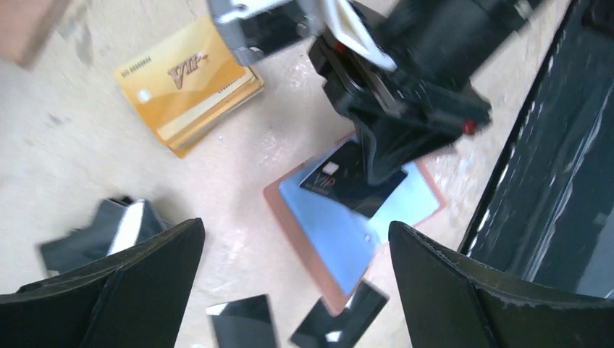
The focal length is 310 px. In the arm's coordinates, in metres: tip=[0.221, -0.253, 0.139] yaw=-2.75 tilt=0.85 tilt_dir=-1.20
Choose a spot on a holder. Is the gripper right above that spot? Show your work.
Holder: at (340, 236)
Where the gripper would land: (296, 210)
Offset right in the picture ≈ 0.034 m
Offset up in the picture ≈ -0.022 m
Picture right, in the arm's axes = (cos(yaw), sin(yaw)) = (cos(-2.75), sin(-2.75)) = (-0.924, -0.382)
Picture up, in the arm's axes = (-sin(yaw), cos(yaw)) = (0.382, -0.924)
Move = offset right * picture right + offset up * picture up = 0.034 * (-0.924, -0.382) + (-0.022) * (0.382, -0.924) = (-0.040, 0.007) m
Goal = tip + move = (0.221, -0.253) + (-0.040, 0.007) = (0.181, -0.246) m
Length of the move = sqrt((-0.040)^2 + 0.007^2) = 0.041 m
Lined up (within 0.02 m)? 0.041 >= 0.02, so no
